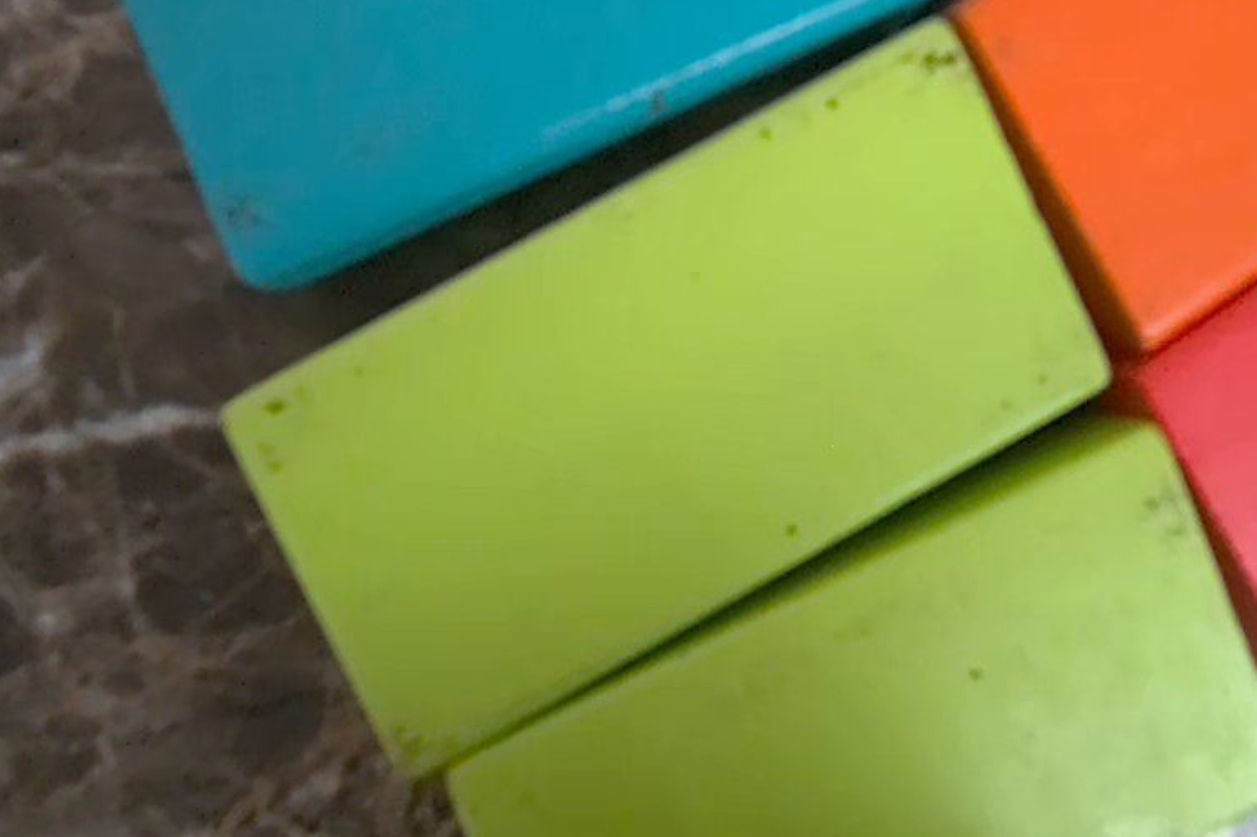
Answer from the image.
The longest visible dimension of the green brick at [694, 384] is 60 mm.
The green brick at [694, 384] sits 83 mm from the camera.
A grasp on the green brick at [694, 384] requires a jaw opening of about 29 mm.
